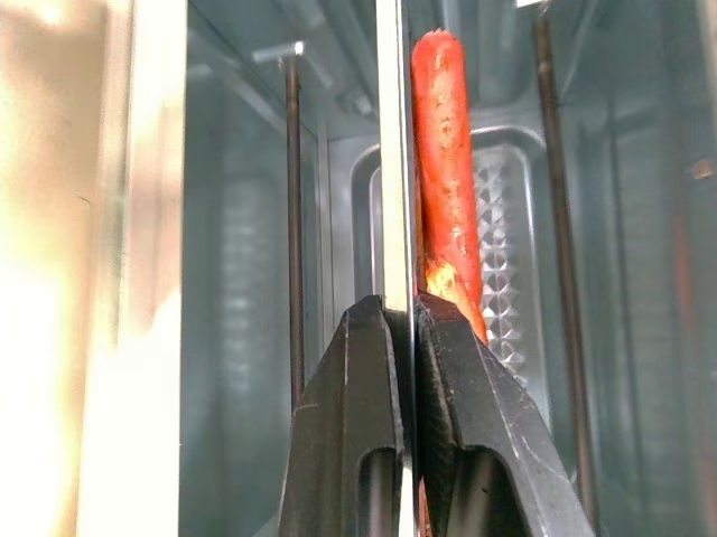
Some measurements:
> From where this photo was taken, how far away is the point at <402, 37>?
Around 96 millimetres.
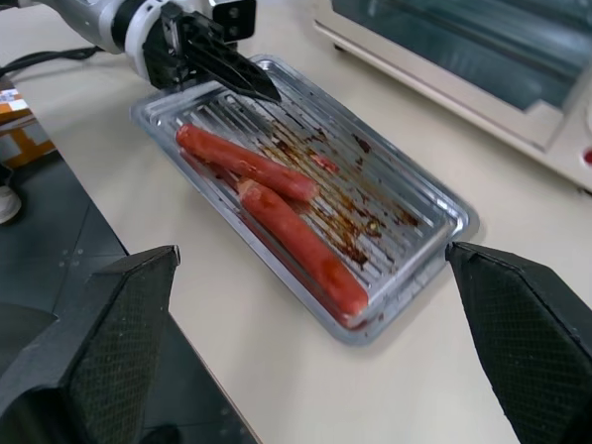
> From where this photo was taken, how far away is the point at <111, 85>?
Around 403 millimetres.
